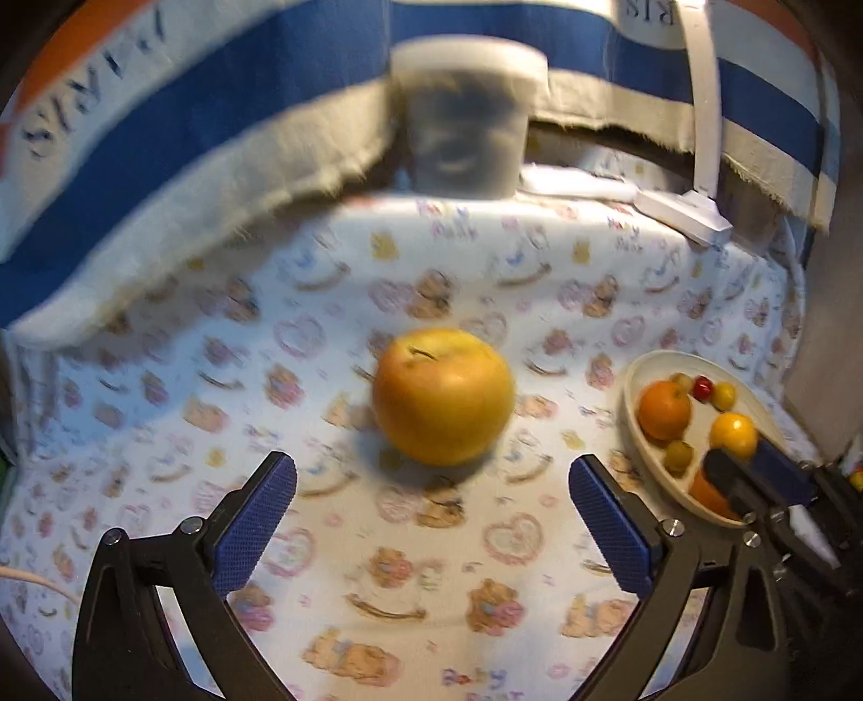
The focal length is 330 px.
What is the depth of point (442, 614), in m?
0.133
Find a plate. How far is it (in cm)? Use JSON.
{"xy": [634, 379], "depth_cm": 24.4}
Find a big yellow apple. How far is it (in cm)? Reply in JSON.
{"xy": [441, 395], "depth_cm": 16.8}
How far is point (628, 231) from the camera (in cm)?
19.5
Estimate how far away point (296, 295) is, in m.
0.203
